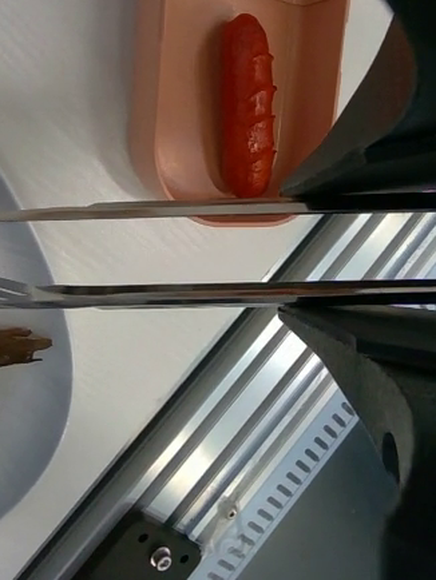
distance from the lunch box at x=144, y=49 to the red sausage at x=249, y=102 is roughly 2.2 in
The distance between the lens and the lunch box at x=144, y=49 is 9.4 in.
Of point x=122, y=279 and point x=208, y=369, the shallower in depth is point x=122, y=279.
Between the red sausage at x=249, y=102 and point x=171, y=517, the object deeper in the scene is point x=171, y=517.
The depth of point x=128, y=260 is 11.2 in.
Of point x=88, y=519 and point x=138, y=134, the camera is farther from point x=88, y=519.
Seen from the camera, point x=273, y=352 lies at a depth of 13.9 in.
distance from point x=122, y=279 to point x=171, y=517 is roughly 6.8 in
